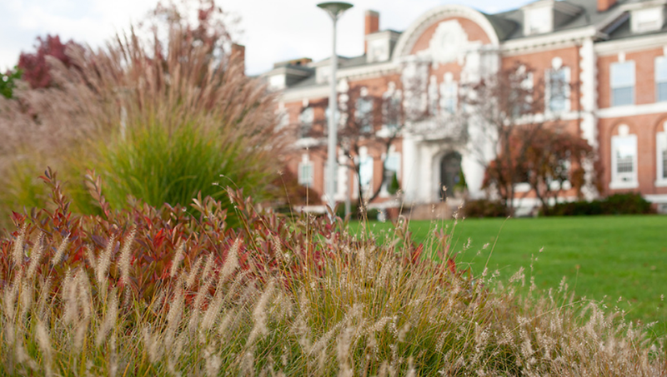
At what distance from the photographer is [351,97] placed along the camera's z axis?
24750mm

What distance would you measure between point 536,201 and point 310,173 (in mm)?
11739

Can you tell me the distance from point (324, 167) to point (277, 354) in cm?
2879

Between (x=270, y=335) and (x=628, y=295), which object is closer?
(x=270, y=335)

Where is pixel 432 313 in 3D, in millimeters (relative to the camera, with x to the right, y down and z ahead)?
(392, 497, 2727)

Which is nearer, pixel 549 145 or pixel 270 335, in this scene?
pixel 270 335

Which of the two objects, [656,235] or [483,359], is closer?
[483,359]

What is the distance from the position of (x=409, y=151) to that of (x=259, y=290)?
26.7 meters

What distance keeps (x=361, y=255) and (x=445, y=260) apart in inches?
20.7

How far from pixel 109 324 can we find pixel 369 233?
1522mm

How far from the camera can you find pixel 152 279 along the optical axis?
2.96 metres

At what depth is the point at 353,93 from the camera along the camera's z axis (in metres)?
24.7

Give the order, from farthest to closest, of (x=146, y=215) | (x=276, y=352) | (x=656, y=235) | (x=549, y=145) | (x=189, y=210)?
(x=549, y=145), (x=656, y=235), (x=189, y=210), (x=146, y=215), (x=276, y=352)

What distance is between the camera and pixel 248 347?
2.37m

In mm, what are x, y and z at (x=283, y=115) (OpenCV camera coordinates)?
(-475, -702, 6570)

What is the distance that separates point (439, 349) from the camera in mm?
2549

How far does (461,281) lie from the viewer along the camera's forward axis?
10.2 feet

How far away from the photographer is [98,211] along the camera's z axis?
18.3 feet

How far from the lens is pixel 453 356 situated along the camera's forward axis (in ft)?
9.02

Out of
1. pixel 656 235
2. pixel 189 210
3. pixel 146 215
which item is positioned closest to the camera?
pixel 146 215

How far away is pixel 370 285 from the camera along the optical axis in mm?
2852

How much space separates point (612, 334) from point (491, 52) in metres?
24.9

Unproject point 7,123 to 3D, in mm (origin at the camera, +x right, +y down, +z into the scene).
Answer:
(-3720, -741, 7824)
